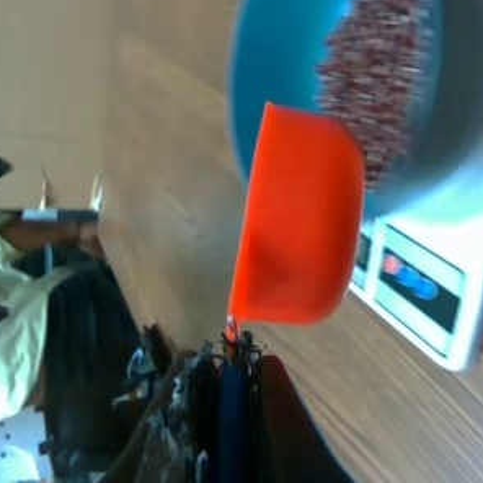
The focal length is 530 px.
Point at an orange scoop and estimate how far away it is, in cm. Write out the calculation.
Location: (294, 263)
Edge pixels: (285, 321), (318, 115)
Apparent size = √((318 - 285)² + (321 - 115)²) = 209 px
Real size ≈ 5.8 cm
Distance = focal length · real size / apparent size = 530 · 5.8 / 209 = 14.7 cm
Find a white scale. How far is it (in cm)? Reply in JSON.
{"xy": [436, 248], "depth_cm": 28.7}
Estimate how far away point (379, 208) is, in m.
0.225
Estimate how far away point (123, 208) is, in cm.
96.5
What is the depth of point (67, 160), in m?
1.015
